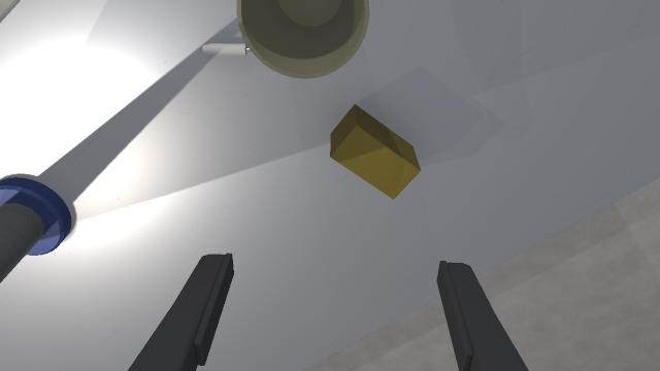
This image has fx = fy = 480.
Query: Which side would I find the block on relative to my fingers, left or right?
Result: For the block, it's right.
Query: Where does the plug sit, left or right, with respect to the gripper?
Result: The plug? left.
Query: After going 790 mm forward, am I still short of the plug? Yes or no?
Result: no
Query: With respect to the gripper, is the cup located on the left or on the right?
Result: Looks like left.
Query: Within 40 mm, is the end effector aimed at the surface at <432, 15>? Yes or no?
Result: no
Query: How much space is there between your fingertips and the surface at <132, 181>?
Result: It measures 448 mm.
